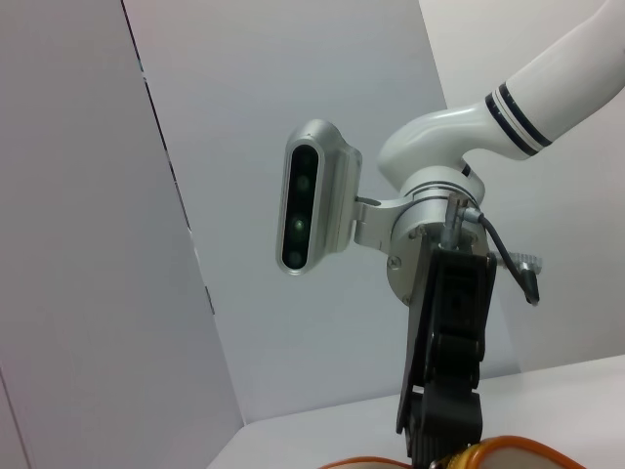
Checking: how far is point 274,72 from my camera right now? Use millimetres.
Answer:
847mm
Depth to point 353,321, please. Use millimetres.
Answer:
852mm
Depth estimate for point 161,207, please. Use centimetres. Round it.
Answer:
85cm
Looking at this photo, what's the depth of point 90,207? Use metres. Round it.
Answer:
0.69m
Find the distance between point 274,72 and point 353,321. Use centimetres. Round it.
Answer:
37cm
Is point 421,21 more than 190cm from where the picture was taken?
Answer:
no
